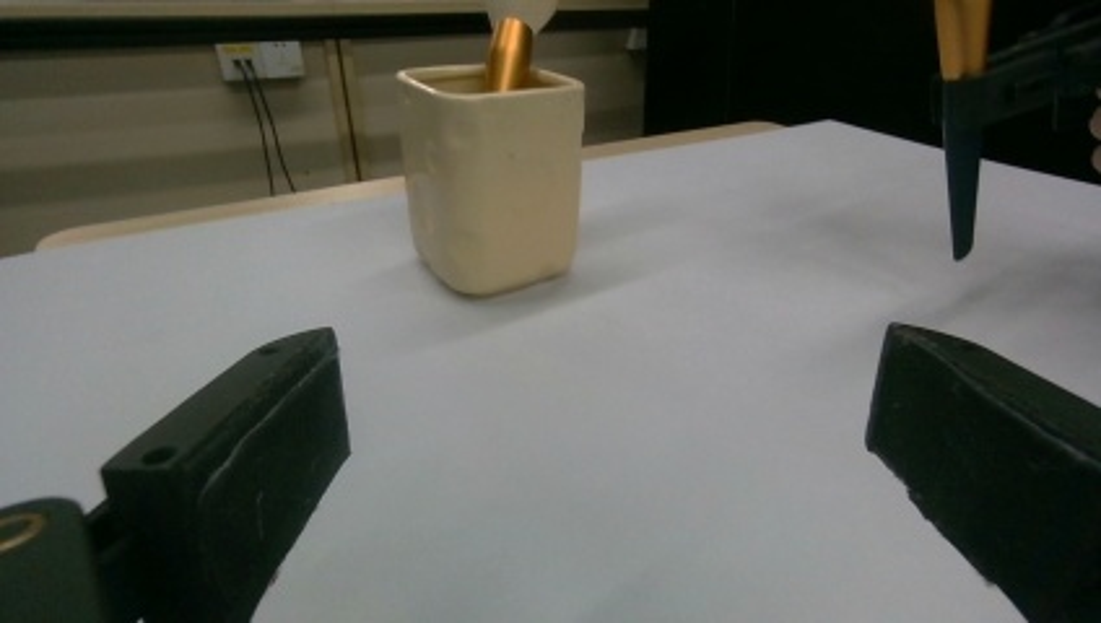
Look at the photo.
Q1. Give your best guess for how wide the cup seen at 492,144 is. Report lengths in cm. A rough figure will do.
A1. ~10cm

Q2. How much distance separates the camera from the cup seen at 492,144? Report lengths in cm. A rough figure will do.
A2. ~27cm

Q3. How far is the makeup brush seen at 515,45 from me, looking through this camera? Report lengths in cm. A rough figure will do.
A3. ~30cm

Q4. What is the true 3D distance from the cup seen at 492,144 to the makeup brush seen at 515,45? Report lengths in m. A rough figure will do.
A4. ~0.08m

